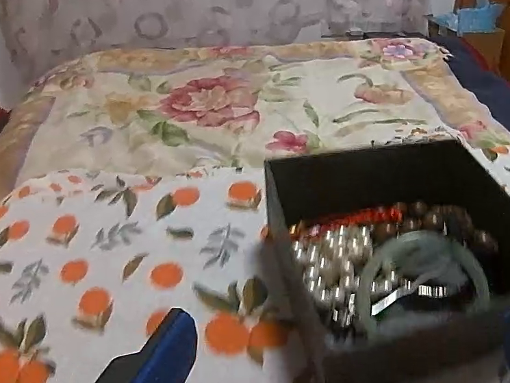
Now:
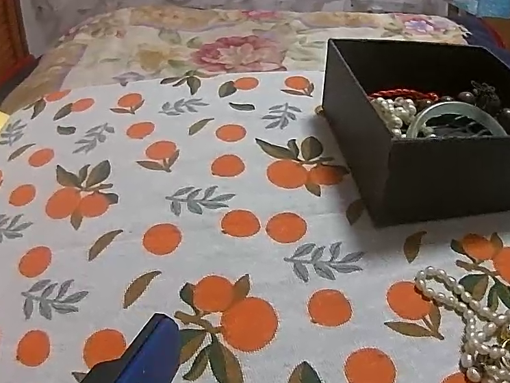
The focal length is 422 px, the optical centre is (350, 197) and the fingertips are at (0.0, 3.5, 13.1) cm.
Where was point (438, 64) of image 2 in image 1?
[401, 168]
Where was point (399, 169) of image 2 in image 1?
[337, 371]
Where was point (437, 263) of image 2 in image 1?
out of view
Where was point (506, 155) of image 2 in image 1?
[474, 325]
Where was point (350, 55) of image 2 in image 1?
[287, 189]
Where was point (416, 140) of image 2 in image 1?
[354, 347]
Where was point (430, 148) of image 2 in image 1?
[373, 354]
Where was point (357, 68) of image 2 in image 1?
[295, 206]
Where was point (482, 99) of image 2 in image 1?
[452, 221]
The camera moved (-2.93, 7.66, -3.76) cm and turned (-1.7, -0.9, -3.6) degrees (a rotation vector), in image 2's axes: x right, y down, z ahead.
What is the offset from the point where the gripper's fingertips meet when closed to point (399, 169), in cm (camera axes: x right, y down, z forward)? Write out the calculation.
In image 1: (337, 371)
Lens distortion: large, but it has little effect on this depth
With the camera's turn undone = (337, 371) rotated by (1.7, 0.9, 3.6) degrees = (333, 356)
Shift in y = 356 − 169 = 187 px
Pixels from centre = 356 − 197 = 159 px
Depth = (focal length × move down − pixels from centre × move ahead) / shift = (422 × 7.66 − 159 × (-3.76)) / 187 = (3232.52 − (-597.84)) / 187 = 3830.36 / 187 = 20.5 cm
Right of the camera = (x − centre x) × depth / focal length = (399 − 350) × 20.5 / 422 = 2.4 cm
Down from the camera = (y − centre y) × depth / focal length = (169 − 197) × 20.5 / 422 = -1.4 cm
Offset = (right, down, depth) − fingertips = (2.4, -1.4, 20.5) − (0.0, 3.5, 13.1) = (2.4, -4.9, 7.4) cm
Between the fingers? no
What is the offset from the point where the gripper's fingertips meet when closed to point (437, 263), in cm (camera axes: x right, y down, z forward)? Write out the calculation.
In image 1: out of view, so can't triangulate
Estimated depth ≈ 21.1 cm
Right of the camera ≈ 4.5 cm
Down from the camera ≈ 3.4 cm
Offset = (right, down, depth) − fingertips = (4.5, 3.4, 21.1) − (0.0, 3.5, 13.1) = (4.5, -0.1, 8.0) cm
Between the fingers? no
